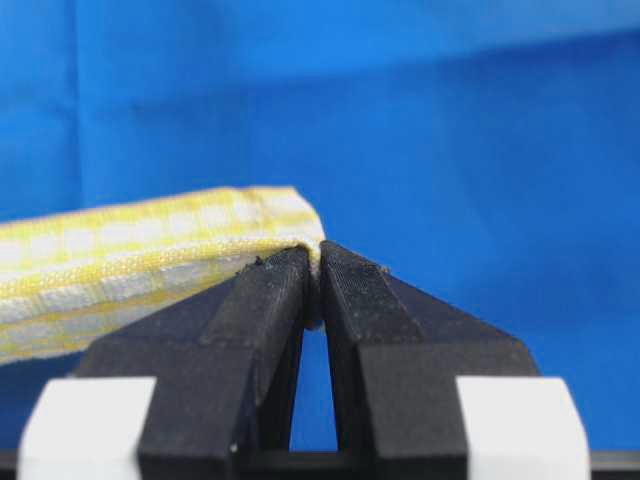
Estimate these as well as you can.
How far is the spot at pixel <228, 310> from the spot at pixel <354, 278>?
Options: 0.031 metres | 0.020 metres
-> 0.031 metres
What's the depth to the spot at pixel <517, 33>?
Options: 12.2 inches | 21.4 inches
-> 12.2 inches
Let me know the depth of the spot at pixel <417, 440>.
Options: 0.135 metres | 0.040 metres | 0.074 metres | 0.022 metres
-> 0.074 metres
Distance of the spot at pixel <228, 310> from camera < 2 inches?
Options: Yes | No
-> No
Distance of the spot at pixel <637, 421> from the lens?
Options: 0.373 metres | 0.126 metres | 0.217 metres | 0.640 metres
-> 0.217 metres
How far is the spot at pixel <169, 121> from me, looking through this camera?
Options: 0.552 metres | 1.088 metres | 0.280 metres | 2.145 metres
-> 0.280 metres
